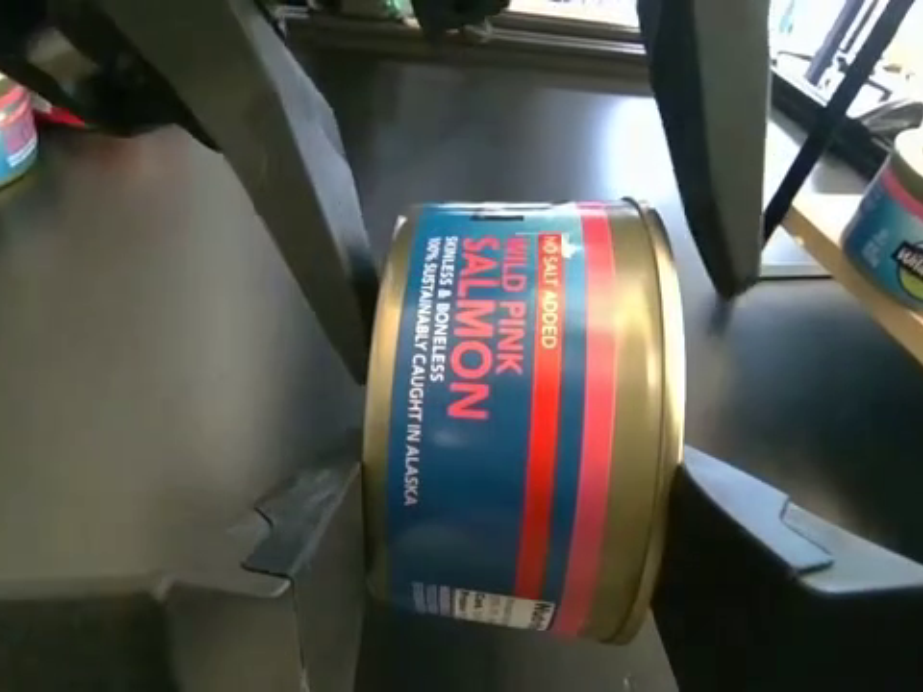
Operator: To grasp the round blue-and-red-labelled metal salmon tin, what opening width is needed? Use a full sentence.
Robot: To grasp the round blue-and-red-labelled metal salmon tin, the gripper must open about 4.3 cm.
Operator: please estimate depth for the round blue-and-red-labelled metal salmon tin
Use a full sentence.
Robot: By my estimate, the round blue-and-red-labelled metal salmon tin is 8.4 cm from the camera.
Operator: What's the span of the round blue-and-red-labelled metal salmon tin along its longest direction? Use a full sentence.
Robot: The estimate for the length of the round blue-and-red-labelled metal salmon tin is 6.6 cm.
